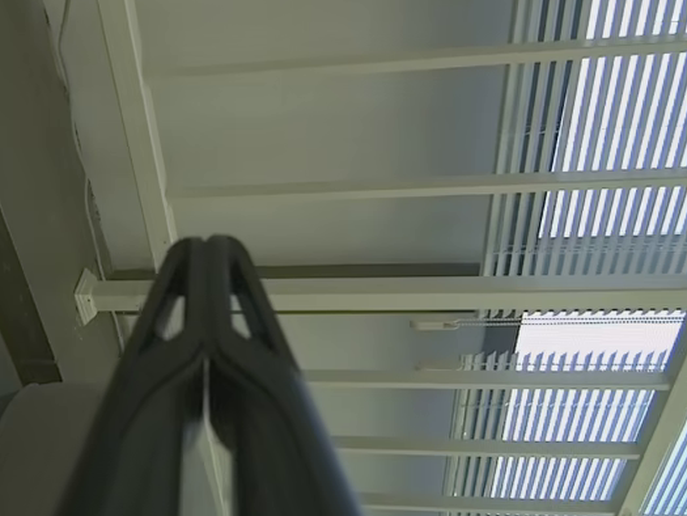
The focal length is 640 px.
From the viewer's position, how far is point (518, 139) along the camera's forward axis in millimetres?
1027

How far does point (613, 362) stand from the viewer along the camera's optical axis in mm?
1284

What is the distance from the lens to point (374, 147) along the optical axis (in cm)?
110.1

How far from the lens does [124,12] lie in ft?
2.50

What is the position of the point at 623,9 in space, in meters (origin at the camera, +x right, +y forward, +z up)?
(0.372, 0.953, 0.338)

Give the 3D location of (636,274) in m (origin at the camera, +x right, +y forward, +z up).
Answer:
(0.466, 1.181, -0.024)

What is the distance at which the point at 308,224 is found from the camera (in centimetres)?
116.8

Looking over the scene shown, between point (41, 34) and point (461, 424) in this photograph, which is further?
point (461, 424)

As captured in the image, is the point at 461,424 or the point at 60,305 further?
the point at 461,424

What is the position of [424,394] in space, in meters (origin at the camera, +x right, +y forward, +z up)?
(0.147, 1.312, -0.260)

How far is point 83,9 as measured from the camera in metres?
0.95

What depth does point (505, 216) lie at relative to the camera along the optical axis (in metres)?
1.10

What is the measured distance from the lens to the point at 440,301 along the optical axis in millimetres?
1116

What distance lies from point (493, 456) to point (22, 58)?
3.666 feet

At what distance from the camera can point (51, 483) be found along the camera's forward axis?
647mm

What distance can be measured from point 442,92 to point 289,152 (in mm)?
256

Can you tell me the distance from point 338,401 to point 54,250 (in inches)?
25.27

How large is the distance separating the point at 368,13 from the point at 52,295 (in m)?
0.66

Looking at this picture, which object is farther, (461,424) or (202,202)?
(461,424)

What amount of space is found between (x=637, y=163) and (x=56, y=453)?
90.9cm

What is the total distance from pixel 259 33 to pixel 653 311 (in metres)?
0.77
